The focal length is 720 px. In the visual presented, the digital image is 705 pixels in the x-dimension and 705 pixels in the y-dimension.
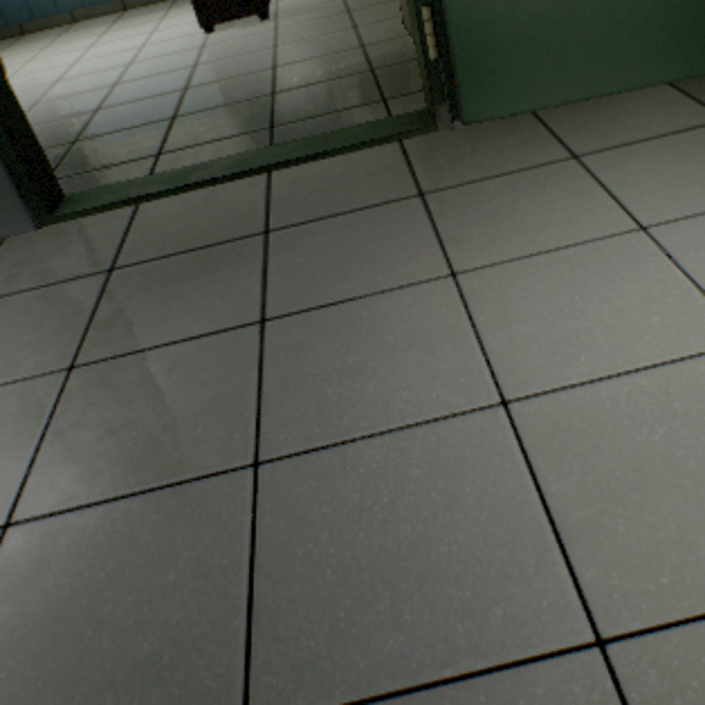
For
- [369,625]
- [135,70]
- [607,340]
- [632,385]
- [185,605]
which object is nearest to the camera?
[369,625]

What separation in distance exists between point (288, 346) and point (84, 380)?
522 mm

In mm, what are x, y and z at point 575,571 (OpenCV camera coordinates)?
(340, 323, 1107)

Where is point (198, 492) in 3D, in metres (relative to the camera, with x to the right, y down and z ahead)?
(-0.29, 0.26, 1.43)

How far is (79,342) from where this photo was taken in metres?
1.98

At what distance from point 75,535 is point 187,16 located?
5392 millimetres

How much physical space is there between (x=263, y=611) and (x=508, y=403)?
0.58 m

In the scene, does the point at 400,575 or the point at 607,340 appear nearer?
the point at 400,575

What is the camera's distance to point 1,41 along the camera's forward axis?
6.79 m

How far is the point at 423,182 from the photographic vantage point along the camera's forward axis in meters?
2.27

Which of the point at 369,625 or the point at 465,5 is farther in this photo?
the point at 465,5

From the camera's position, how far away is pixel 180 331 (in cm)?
191

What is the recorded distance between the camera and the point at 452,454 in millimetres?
1347

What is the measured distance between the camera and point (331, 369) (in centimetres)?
163

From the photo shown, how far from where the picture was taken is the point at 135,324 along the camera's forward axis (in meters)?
1.99

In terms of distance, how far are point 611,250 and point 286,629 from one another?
1157mm

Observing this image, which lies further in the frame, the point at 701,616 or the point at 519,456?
the point at 519,456

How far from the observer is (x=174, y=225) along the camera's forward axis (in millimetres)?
2453

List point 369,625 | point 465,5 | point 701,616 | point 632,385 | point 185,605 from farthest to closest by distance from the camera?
1. point 465,5
2. point 632,385
3. point 185,605
4. point 369,625
5. point 701,616

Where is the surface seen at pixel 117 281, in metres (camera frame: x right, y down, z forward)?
(-0.70, -0.23, 2.22)

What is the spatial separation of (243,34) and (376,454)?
4139 millimetres

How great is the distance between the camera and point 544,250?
180 cm

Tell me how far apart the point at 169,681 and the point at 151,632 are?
0.32ft
